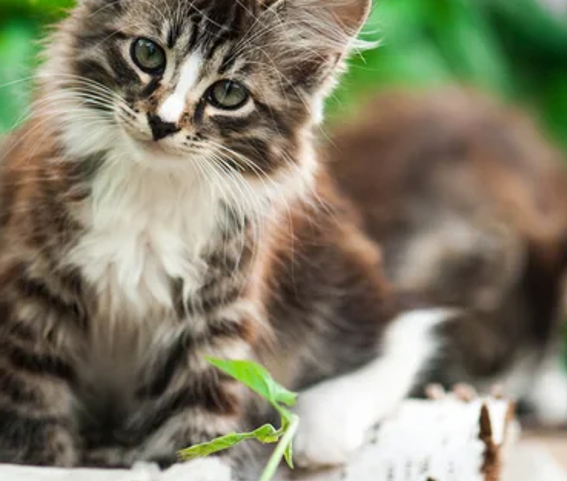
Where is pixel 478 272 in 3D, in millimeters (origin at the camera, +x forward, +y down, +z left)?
(3099, 85, -519)

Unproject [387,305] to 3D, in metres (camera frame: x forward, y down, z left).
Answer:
(2.20, 0.12, -0.20)

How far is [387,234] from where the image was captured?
3.16 m

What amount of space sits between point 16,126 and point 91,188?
22 centimetres

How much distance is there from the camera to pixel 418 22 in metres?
4.14

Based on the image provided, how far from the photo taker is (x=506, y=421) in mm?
1922

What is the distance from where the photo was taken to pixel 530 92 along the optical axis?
15.7ft

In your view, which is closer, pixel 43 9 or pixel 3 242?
pixel 3 242

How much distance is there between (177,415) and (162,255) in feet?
0.83

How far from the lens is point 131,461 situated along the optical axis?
71.5 inches

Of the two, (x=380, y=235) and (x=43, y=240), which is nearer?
(x=43, y=240)

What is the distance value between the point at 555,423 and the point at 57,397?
5.37ft

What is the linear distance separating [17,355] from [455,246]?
5.33ft

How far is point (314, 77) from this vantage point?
1825mm

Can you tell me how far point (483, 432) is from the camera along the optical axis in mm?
1777

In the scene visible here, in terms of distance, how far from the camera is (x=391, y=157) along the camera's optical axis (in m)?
3.43

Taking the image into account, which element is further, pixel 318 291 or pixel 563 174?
pixel 563 174

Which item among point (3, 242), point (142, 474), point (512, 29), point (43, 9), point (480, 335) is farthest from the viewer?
point (512, 29)

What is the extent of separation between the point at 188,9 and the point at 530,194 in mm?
2084

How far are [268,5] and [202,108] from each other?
207 mm

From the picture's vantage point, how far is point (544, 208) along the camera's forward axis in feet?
11.7

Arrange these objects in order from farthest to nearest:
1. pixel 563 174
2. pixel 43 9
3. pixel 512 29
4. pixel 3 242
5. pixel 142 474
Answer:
1. pixel 512 29
2. pixel 563 174
3. pixel 43 9
4. pixel 3 242
5. pixel 142 474

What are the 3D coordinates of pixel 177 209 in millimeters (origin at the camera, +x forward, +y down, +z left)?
(1739, -46, 160)
